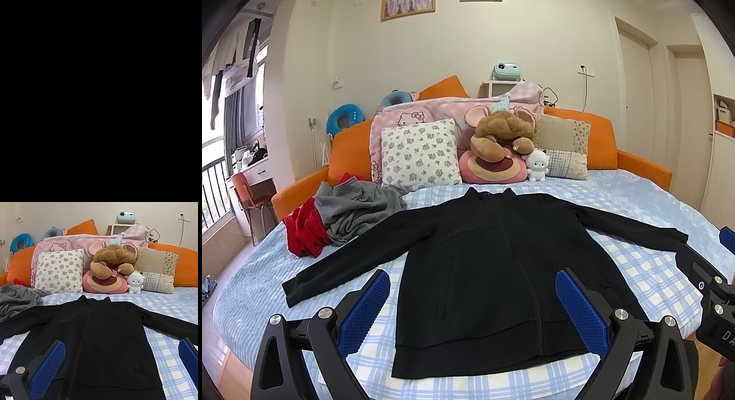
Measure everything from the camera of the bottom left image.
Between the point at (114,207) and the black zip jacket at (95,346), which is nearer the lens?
the black zip jacket at (95,346)

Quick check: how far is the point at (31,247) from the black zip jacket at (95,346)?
around 133.1 cm

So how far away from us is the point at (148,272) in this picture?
around 105.2 cm

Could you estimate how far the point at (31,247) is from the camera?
around 130.4 cm

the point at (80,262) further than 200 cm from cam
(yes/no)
no

